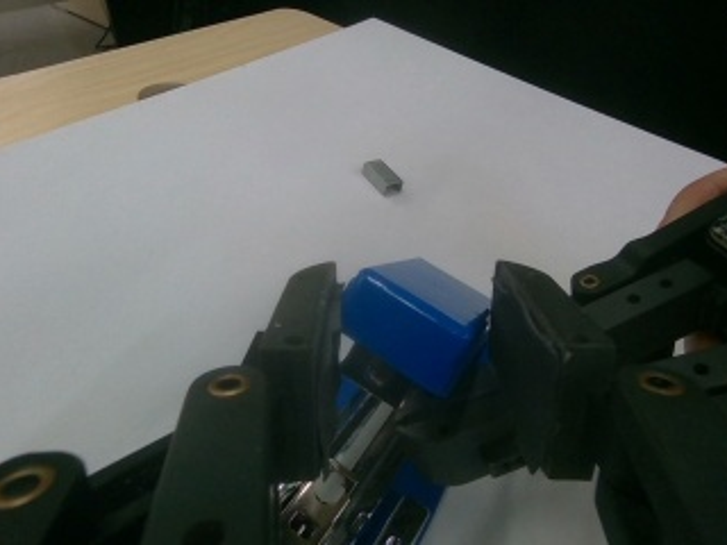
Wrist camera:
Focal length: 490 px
Is the small grey staple block at 382,173 set back farther from the camera than the blue stapler at 414,325? Write 1 for yes and 0 for no.
=> 1
Camera distance of the spot at pixel 462,307 in cm? Answer in a sentence.
=> It's about 10 cm away.
What's the distance to the spot at pixel 669,110 from the camera position in cm? Tell me briefly.
=> Depth: 61 cm.
please estimate depth for the spot at pixel 1,362
(in cm) Tell me briefly.
=> About 17 cm from the camera.
